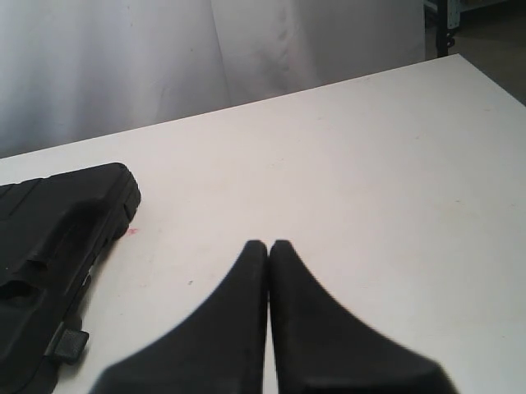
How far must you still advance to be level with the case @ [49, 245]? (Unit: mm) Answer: 254 millimetres
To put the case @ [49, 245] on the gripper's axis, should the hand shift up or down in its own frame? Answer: down
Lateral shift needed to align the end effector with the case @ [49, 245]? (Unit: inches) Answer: left by 8.1 inches
